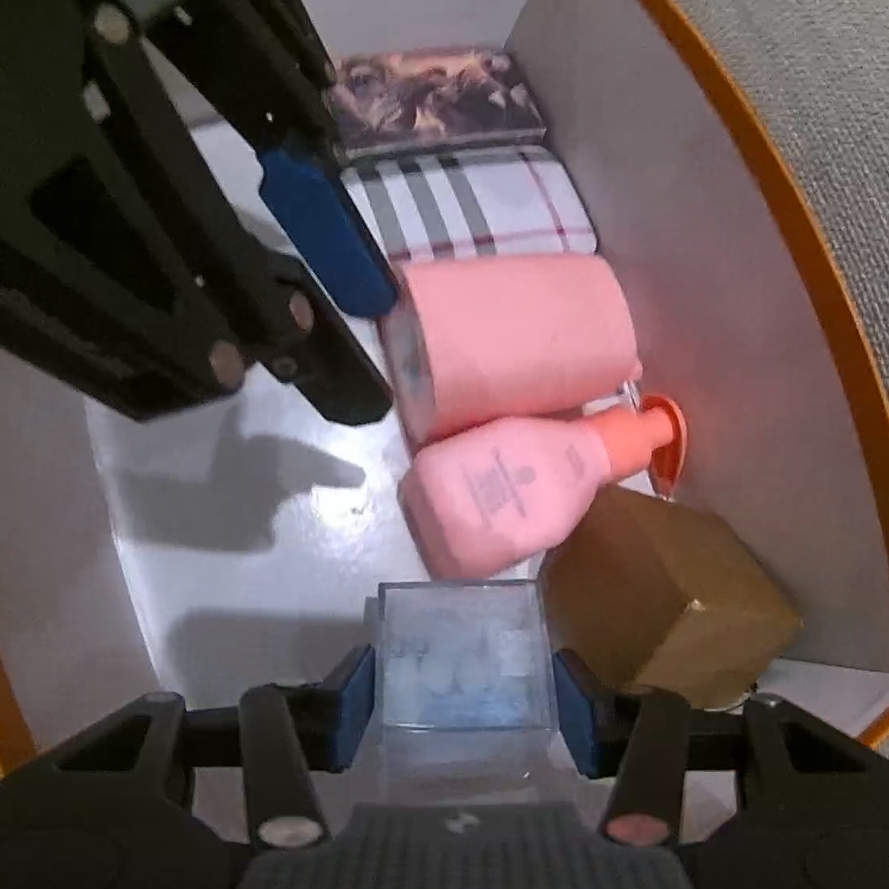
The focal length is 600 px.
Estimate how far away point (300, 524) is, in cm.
19.4
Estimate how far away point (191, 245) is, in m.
0.073
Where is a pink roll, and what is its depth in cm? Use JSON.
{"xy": [516, 344], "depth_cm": 16.4}
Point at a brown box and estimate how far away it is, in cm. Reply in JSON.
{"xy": [667, 613], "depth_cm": 14.9}
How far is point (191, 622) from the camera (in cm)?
18.4
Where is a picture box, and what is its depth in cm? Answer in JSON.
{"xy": [437, 95], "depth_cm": 19.5}
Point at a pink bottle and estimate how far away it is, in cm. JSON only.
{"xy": [508, 494], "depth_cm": 16.9}
